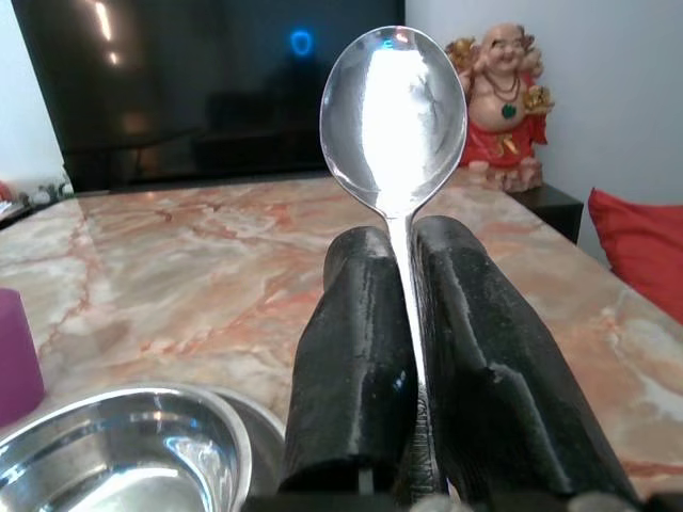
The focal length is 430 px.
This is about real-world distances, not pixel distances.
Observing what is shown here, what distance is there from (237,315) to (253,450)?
0.749ft

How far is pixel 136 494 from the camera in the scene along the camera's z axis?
0.228 metres

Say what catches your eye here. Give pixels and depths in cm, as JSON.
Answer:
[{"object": "steel bowl", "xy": [118, 448], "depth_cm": 24.3}, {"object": "purple cup", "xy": [16, 356], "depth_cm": 30.6}, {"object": "spoon", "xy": [395, 116], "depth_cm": 11.8}]

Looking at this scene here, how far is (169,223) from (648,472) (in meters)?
0.693

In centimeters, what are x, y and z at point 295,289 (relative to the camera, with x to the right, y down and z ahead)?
(-5.1, 4.0, 47.0)

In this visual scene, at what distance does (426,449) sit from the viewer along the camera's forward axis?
0.074 metres

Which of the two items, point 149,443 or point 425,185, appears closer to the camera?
point 425,185

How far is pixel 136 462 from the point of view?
239 mm

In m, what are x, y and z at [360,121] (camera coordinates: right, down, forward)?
(0.005, -0.036, 0.120)

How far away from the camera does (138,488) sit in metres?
0.230

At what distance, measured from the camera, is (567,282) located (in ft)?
1.455

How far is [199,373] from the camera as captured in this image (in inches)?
13.50

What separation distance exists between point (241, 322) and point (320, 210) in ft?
1.145

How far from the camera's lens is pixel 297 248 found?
579 mm

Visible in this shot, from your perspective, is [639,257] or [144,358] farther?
[639,257]

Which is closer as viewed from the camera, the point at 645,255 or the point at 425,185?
the point at 425,185

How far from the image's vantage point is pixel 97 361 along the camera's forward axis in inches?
14.64

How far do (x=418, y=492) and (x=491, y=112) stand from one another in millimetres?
1312
